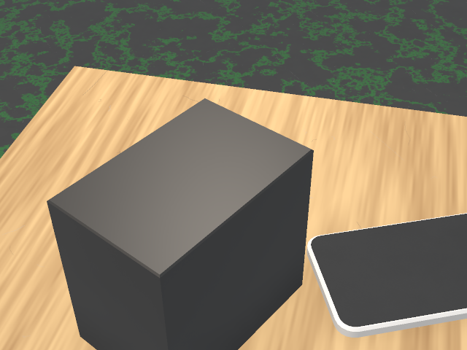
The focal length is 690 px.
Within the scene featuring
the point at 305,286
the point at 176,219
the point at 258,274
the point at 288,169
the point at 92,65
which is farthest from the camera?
the point at 92,65

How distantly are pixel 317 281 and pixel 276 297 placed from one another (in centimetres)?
3.4

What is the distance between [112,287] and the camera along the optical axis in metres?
0.306

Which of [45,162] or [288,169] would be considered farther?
[45,162]

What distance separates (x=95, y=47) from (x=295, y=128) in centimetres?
158.1

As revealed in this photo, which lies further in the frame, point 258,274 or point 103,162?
point 103,162

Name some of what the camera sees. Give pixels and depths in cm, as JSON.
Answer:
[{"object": "box", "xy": [186, 235], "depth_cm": 28.7}]

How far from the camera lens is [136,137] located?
504mm

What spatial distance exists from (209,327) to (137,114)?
0.242 metres

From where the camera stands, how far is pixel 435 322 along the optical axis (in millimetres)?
371

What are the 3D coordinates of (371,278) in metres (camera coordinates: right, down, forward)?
(0.077, 0.058, 0.388)

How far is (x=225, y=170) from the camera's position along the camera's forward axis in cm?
31.9

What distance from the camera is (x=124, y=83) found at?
55.9 cm

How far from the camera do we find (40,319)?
14.90 inches

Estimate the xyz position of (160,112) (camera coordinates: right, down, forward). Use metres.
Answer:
(-0.056, -0.048, 0.527)

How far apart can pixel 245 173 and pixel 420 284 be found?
134mm

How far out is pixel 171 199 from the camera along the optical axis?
0.304 metres

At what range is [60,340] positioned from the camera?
14.47 inches
